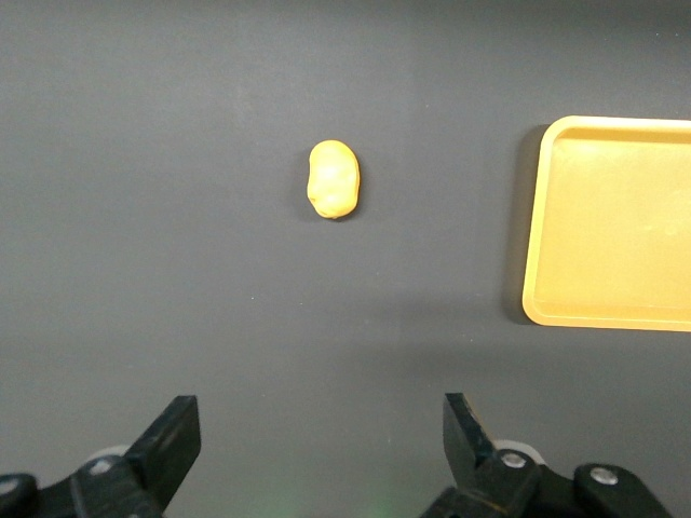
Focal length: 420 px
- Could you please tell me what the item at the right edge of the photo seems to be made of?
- It seems to be made of smooth plastic.
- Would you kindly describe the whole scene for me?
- A plain grey surface is seen from above, with a small, lumpy yellow object near the upper middle and a shallow yellow tray with rounded corners partly in view on the right. The two black fingers of a gripper reach in from the bottom edge, and they aren't holding anything.
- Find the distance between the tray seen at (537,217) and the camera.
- 530 mm
